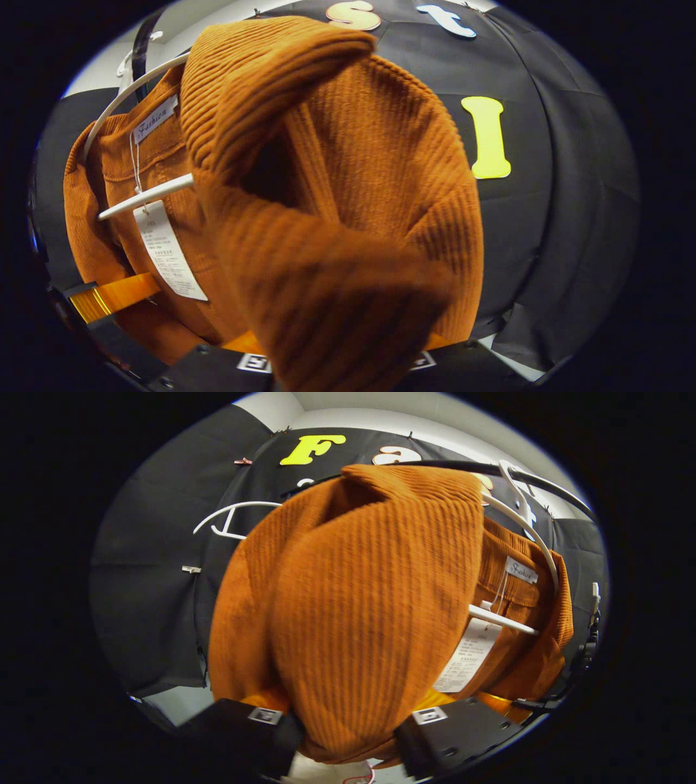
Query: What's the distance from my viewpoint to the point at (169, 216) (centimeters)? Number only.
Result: 9.7
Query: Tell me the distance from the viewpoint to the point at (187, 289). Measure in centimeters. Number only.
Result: 11.2
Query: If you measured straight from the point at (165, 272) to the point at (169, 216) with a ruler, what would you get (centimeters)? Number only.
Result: 6.3
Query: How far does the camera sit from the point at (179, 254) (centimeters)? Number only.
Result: 10.5
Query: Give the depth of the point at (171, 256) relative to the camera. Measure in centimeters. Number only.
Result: 10.4
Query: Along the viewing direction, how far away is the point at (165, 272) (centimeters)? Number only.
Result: 10.6
